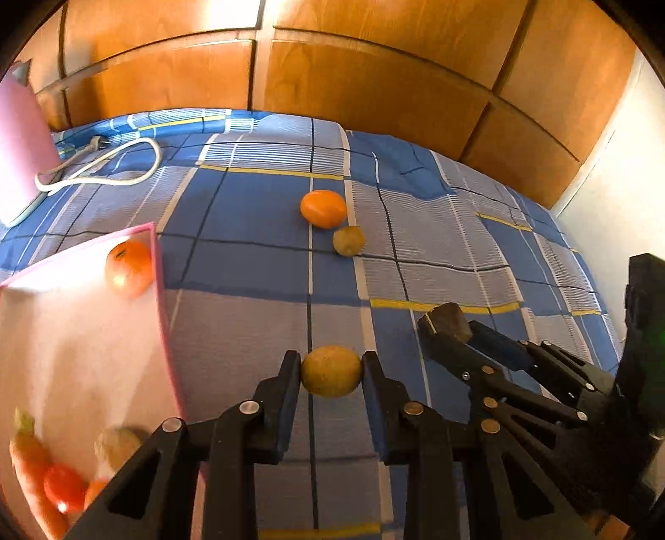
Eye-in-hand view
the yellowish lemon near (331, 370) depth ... 0.10 m
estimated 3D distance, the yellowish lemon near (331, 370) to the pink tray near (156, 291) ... 0.11 m
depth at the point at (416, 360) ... 0.17 m
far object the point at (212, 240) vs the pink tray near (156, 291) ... the point at (212, 240)
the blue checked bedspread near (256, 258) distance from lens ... 0.19 m
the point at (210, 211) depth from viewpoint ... 0.21 m
